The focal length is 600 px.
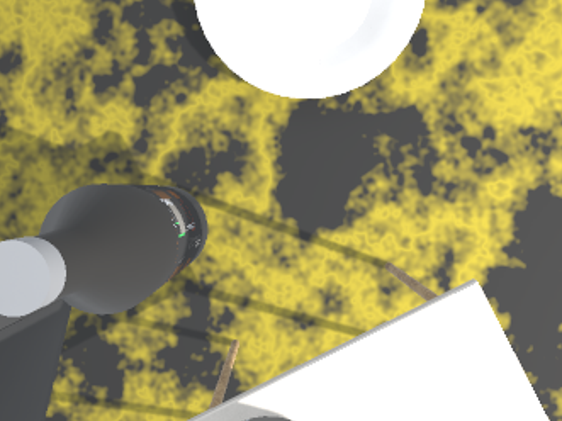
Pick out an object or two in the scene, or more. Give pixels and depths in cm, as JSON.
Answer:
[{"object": "bottle", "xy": [95, 250], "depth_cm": 28.6}]

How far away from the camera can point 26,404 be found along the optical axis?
0.395m

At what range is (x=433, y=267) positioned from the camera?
0.530 metres

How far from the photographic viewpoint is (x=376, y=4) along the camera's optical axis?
1.695ft

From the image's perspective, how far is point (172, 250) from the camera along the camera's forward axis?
14.20 inches

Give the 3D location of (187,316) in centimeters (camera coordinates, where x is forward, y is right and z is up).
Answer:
(53.2, -8.3, -9.5)

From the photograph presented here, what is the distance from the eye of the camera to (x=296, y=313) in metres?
0.532

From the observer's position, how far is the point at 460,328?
0.327 m

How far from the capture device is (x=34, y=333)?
1.240 ft

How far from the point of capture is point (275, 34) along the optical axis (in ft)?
1.705

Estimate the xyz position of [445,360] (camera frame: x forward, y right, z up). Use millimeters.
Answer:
(327, 88, -81)
